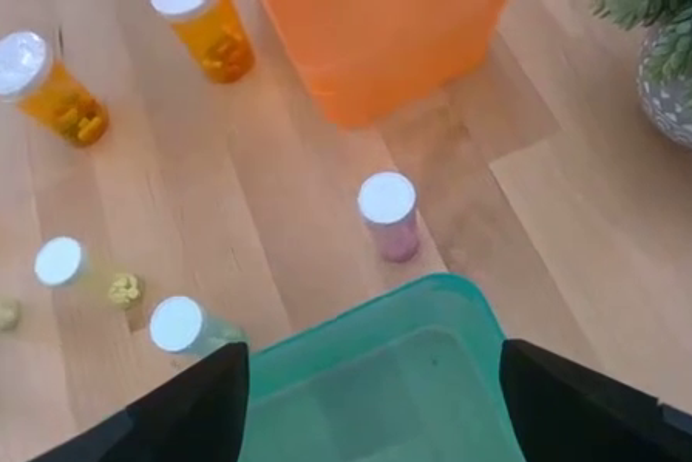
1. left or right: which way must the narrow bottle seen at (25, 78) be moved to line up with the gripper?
Right
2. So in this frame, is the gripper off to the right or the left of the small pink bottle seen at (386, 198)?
Left
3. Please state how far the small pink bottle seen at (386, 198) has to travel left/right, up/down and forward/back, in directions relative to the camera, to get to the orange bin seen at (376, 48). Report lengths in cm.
0.3 cm to the left, then 8.1 cm up, then 2.4 cm forward
